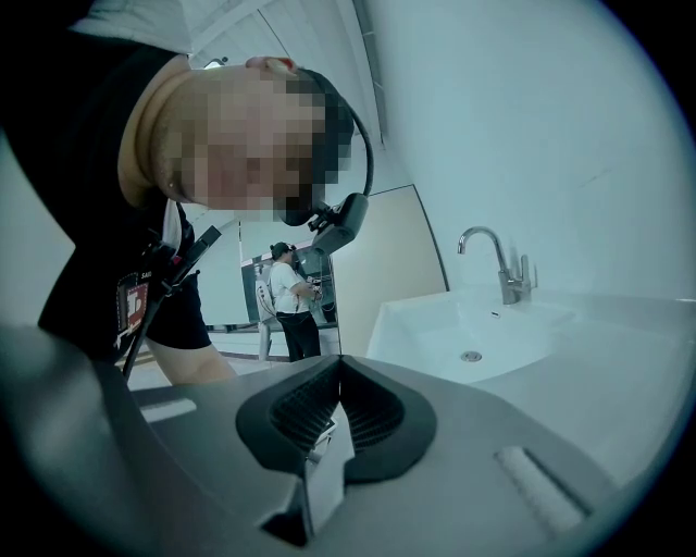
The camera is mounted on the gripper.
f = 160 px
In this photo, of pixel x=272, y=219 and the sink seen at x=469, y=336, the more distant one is pixel x=272, y=219.
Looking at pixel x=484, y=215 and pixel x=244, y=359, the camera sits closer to pixel x=484, y=215.
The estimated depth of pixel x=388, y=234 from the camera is 4.5ft.
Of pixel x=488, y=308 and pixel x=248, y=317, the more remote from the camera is pixel x=248, y=317.
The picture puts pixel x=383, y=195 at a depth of 4.8ft.
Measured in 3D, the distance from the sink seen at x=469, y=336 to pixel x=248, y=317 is 10.4ft.
